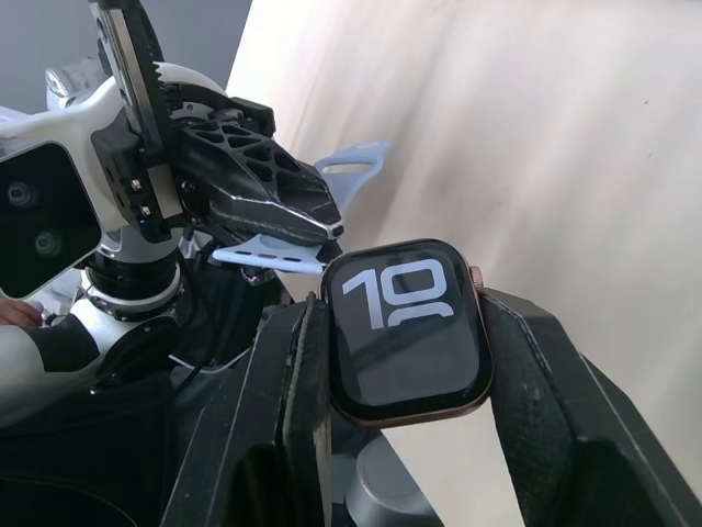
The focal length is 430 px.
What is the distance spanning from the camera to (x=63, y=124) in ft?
0.48

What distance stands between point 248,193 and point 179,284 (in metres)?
0.23

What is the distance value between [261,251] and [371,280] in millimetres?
35

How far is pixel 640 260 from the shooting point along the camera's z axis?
0.13 meters

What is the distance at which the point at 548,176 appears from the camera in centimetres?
16.0

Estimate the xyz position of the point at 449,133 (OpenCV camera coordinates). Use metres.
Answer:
(0.049, -0.064, 0.212)

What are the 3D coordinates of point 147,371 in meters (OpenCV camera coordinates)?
(-0.156, 0.083, 0.333)

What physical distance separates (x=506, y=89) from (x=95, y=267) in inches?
10.06

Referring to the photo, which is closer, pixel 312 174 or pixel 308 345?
pixel 308 345

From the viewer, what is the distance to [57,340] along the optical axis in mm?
284

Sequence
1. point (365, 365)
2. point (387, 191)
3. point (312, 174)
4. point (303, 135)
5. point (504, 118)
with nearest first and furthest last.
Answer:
point (365, 365) < point (312, 174) < point (504, 118) < point (387, 191) < point (303, 135)

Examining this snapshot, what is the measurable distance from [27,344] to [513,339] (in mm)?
306

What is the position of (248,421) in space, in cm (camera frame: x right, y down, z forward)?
(-1.4, 2.2, 6.0)

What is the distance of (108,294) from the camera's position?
28.7 cm

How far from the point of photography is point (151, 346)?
322 millimetres

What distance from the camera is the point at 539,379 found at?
0.07 metres

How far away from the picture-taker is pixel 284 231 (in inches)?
4.44

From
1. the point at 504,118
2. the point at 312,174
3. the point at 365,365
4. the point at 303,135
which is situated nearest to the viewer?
the point at 365,365

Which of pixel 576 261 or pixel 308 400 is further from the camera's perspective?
pixel 576 261

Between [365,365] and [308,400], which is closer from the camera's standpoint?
[308,400]

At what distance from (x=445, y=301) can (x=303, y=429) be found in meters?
0.05

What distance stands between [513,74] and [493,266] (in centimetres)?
8.4

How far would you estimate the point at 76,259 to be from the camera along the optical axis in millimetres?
151
